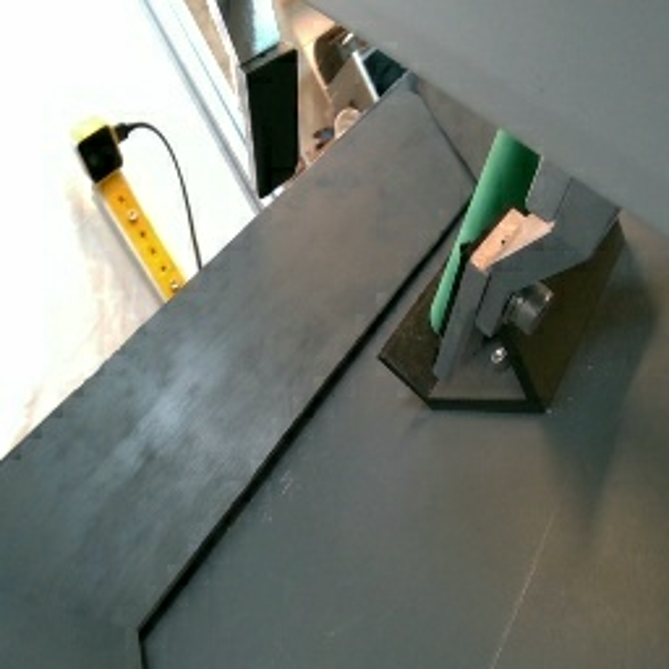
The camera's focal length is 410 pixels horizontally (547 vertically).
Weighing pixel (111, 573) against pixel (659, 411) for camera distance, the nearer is pixel (659, 411).
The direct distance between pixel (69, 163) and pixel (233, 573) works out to 449 mm.
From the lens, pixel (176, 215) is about 573 mm away.
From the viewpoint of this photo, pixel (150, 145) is 559 mm away.
